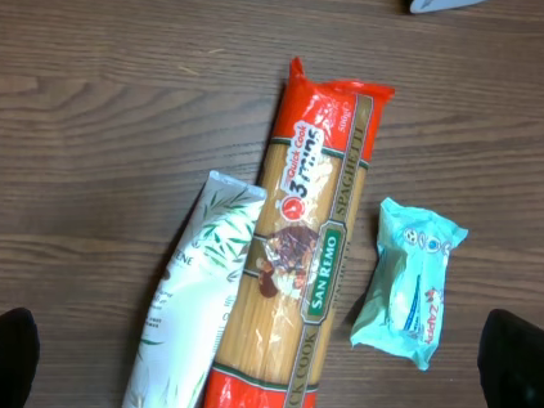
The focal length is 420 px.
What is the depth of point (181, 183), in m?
0.340
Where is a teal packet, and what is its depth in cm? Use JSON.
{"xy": [398, 326], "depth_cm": 31.1}
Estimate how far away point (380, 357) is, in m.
0.358
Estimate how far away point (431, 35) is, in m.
0.381
